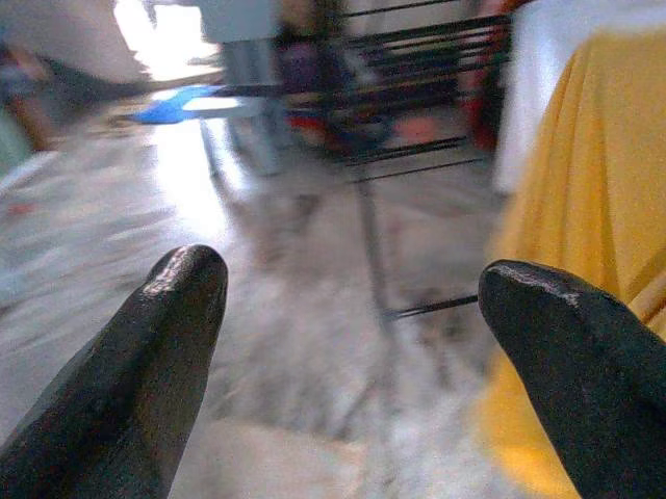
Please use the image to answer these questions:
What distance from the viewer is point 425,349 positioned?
3.129 ft

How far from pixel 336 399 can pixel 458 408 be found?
24.6 centimetres

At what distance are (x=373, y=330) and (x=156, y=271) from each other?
0.94 metres

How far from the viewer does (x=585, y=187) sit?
37.1cm

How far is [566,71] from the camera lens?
0.38 m

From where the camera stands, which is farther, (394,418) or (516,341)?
(394,418)

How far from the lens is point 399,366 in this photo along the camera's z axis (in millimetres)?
926

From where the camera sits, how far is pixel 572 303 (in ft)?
0.23

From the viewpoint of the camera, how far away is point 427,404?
86.1 centimetres

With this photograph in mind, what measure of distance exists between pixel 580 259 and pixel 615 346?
14.56 inches

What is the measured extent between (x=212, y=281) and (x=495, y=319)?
0.210 ft

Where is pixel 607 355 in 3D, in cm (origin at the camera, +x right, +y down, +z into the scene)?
(4.0, 1.6, 6.3)

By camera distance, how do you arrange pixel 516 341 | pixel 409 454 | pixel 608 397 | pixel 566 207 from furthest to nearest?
pixel 409 454, pixel 566 207, pixel 516 341, pixel 608 397

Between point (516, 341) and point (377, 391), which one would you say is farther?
point (377, 391)

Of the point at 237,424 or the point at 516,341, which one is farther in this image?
the point at 237,424

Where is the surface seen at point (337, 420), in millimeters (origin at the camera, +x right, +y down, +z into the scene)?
(0, 343, 847)

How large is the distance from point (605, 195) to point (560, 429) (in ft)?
1.18

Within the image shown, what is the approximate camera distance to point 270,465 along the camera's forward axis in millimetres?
798

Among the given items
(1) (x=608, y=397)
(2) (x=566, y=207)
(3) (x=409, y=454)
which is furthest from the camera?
(3) (x=409, y=454)

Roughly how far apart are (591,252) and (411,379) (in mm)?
594

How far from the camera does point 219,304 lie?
0.325ft

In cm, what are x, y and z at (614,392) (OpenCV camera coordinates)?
(4.0, 2.1, 6.2)

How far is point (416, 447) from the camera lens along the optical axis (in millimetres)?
804
